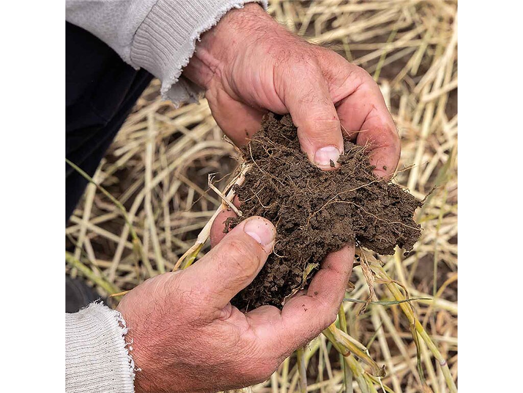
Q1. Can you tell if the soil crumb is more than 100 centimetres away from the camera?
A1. no

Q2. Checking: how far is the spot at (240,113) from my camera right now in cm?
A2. I'd say 69.4 centimetres.

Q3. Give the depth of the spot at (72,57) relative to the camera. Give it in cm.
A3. Its depth is about 75.0 centimetres.

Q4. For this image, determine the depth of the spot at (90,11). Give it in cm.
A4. About 69.3 centimetres.

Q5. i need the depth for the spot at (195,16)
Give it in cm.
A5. Approximately 66.8 centimetres.

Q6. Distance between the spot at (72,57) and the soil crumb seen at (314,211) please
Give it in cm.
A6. Roughly 30.2 centimetres in a straight line.

